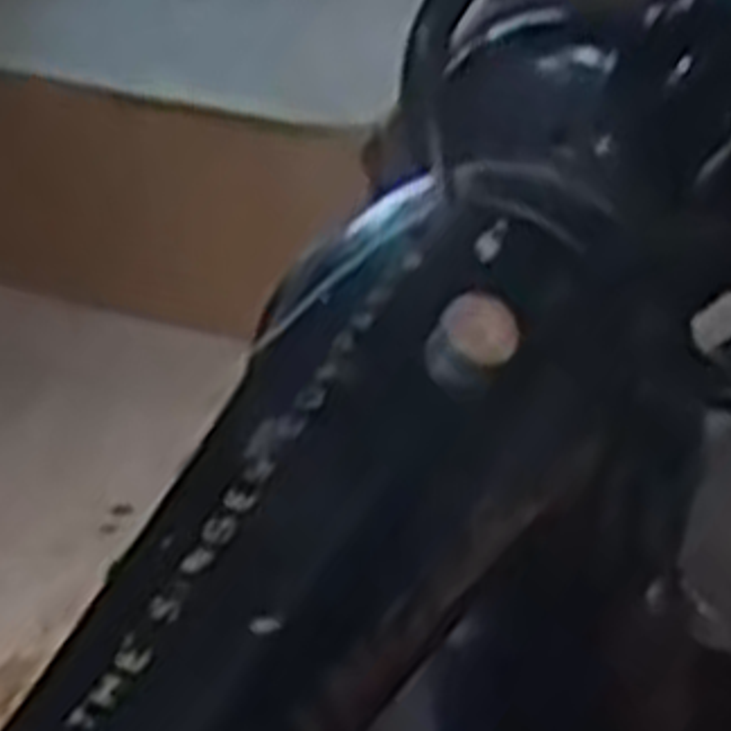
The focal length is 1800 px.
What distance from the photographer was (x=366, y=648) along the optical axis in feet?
1.072

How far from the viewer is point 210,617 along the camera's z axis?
31.5 cm

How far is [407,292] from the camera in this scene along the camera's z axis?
36.0cm

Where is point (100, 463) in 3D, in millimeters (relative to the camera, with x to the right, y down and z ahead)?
(-88, 33, 615)

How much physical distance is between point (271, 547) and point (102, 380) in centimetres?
33.7

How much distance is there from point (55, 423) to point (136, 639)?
0.334 metres

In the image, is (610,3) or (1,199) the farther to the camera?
(1,199)

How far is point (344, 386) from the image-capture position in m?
0.344

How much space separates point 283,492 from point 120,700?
0.163 feet

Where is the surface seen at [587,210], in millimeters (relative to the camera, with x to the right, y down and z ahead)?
(48, -34, 395)

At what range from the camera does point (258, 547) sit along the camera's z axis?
324 millimetres

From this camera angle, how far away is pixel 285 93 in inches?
25.00

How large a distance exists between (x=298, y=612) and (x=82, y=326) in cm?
38.0

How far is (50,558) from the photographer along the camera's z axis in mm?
587

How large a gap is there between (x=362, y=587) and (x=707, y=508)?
245 mm

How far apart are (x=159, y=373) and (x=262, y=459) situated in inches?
12.38

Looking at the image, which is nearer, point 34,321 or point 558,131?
point 558,131

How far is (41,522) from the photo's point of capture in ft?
1.978

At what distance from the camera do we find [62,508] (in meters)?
0.605

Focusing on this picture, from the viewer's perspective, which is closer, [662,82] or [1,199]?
[662,82]

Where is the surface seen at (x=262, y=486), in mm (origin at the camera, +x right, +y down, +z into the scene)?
(-19, 22, 332)
